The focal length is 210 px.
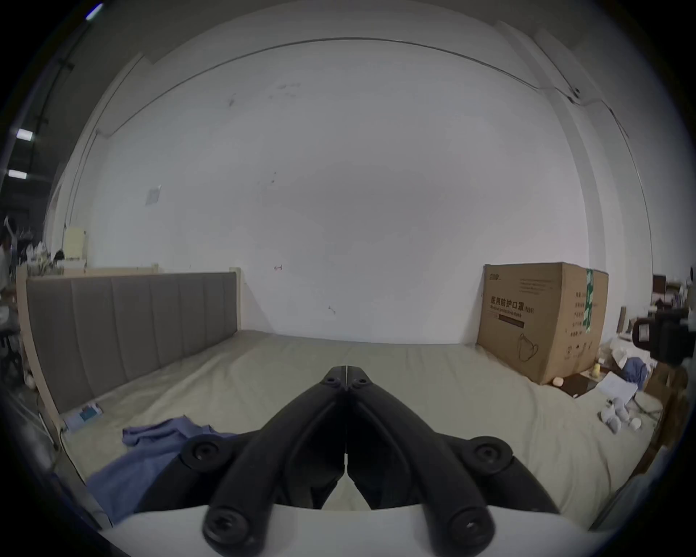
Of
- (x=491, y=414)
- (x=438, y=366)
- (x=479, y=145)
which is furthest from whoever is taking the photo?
(x=479, y=145)

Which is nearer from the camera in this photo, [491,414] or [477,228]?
[491,414]

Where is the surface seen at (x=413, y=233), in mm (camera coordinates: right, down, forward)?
(376, -265, 1133)

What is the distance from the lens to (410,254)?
113.9 cm

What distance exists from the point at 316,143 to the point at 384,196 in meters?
0.574

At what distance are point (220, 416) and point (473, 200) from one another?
1.586m

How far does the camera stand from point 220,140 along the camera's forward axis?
1170 millimetres

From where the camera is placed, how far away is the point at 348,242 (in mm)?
1154

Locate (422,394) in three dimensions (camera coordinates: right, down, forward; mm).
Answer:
(247, 386, 595)

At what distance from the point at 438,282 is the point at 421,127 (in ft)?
3.441

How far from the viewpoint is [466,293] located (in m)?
1.130

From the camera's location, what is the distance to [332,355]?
3.021ft

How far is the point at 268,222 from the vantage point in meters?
1.172

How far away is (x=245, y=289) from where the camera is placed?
1.194 meters

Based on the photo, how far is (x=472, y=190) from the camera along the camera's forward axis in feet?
3.593

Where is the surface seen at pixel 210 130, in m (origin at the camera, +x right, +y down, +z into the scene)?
(-1.162, -1.249, 1.171)

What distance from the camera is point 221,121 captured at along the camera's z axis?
116.4cm

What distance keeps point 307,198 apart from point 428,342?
44.70 inches

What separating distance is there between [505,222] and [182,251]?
2.292 metres

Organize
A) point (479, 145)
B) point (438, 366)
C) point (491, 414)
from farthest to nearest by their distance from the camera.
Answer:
point (479, 145) > point (438, 366) > point (491, 414)

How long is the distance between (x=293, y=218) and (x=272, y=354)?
770 millimetres

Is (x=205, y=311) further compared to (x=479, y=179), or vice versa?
(x=479, y=179)

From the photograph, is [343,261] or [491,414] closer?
[491,414]
